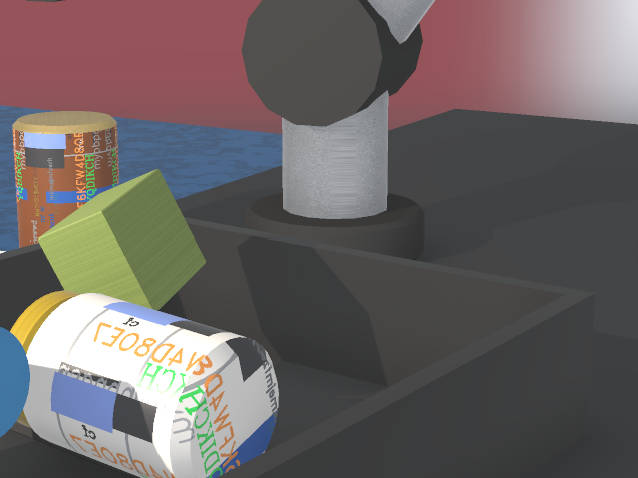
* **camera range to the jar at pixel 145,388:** 57.3 cm
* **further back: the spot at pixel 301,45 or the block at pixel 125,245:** the spot at pixel 301,45
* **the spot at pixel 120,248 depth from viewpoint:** 66.0 cm
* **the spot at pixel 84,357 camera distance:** 59.5 cm
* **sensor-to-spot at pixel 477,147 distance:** 145.9 cm
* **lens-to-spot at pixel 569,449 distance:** 67.3 cm
